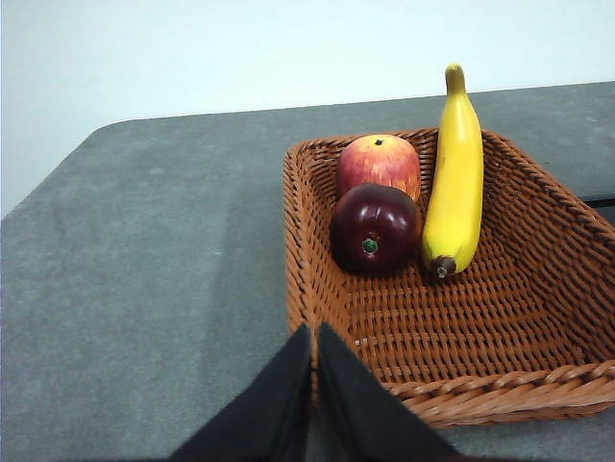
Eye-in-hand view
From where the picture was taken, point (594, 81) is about 0.737 meters away.
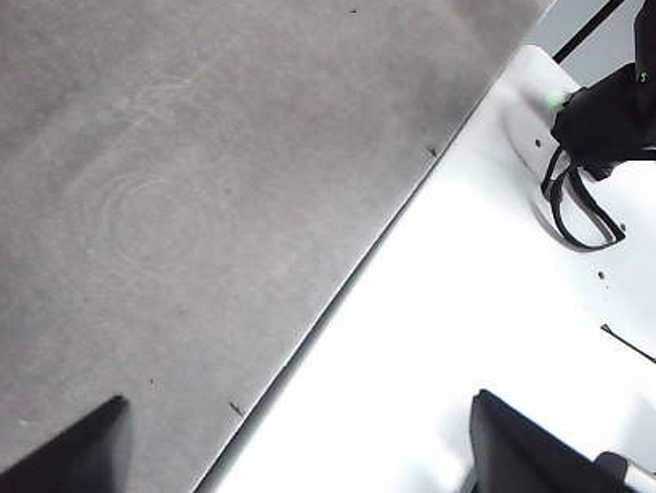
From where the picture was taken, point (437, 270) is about 0.462 meters away.
